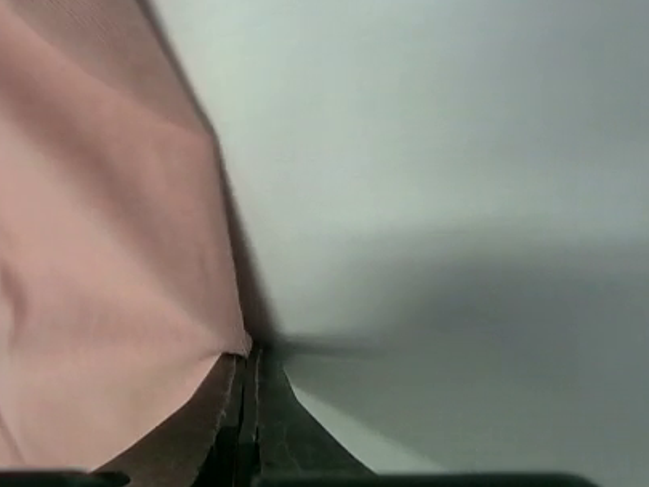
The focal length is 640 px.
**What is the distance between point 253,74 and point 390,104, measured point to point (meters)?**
That's roughly 0.026m.

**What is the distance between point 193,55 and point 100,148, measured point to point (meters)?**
That's roughly 0.038m.

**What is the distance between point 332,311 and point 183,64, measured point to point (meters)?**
That's roughly 0.054m.

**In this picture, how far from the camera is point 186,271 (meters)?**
Around 0.137m.

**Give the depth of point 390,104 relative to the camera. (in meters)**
About 0.094m from the camera.

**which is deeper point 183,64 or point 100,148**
That's point 100,148.

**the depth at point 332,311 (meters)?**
I'd say 0.120m.

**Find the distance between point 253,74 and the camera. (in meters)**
Somewhere near 0.106m.

